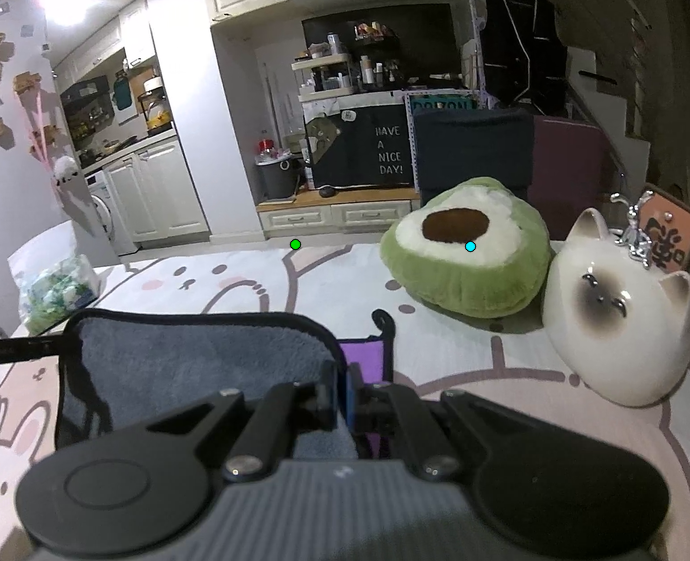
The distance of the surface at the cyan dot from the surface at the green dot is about 1891 mm.
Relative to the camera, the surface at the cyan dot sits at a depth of 272 mm.
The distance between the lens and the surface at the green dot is 2105 mm.
